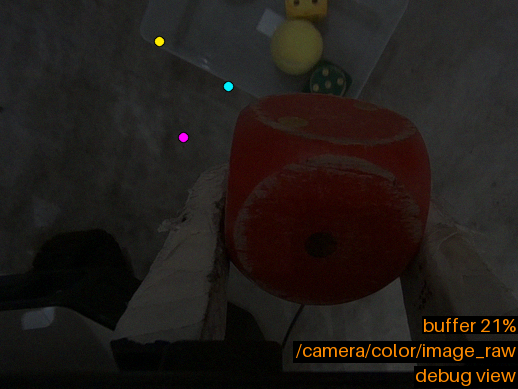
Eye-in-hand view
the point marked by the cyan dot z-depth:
0.492 metres.
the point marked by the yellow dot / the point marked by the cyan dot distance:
0.105 metres.
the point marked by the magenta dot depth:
0.516 metres.
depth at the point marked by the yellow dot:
0.463 metres.
